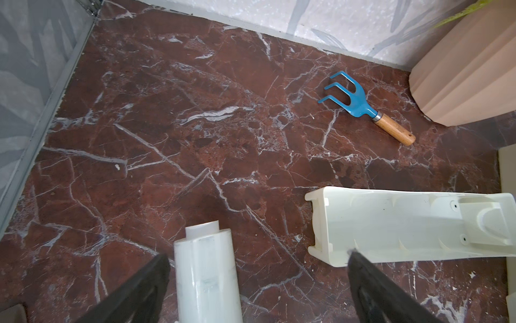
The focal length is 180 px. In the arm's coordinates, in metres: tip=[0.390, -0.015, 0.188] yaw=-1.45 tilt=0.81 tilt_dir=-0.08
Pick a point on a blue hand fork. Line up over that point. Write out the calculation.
Blue hand fork: at (359, 108)
Going straight down, the gripper lands at: (232, 238)
Offset right in the picture ≈ 0.227 m
Offset up in the picture ≈ 0.209 m
Picture right, in the arm's axes = (cos(yaw), sin(yaw)) = (cos(-1.45), sin(-1.45)) = (0.121, -0.993)
Picture up, in the arm's axes = (-sin(yaw), cos(yaw)) = (0.993, 0.121)
Move = offset right × picture right + offset up × picture up = 0.227 × (0.121, -0.993) + 0.209 × (0.993, 0.121) = (0.235, -0.200) m
Target = tip + move = (0.390, -0.015) + (0.235, -0.200) = (0.625, -0.215) m
Distance to move = √(0.235² + (-0.200)²) = 0.309 m
Lined up already (within 0.02 m)? 0.309 ≥ 0.02, so no
